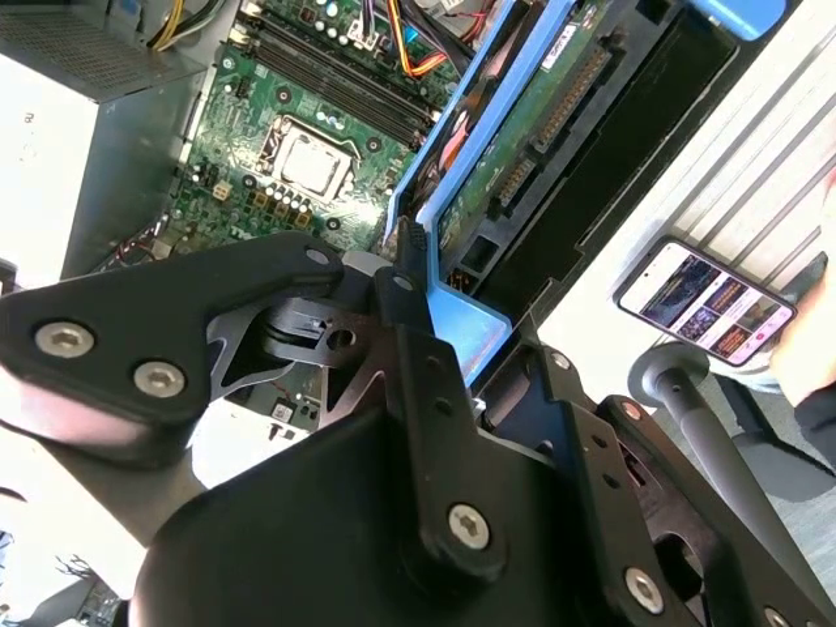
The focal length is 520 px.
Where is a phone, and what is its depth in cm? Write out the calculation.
Pixel: (683, 293)
Edges: (685, 341), (725, 266)
Span in pixels = √((725 - 685)² + (341 - 266)²) = 85 px
True span ≈ 8.0 cm
Depth = focal length × true span / span in pixels = 520 × 8.0 / 85 = 48.9 cm
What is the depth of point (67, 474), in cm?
6.2
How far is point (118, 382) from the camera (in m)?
0.064
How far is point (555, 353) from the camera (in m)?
0.128
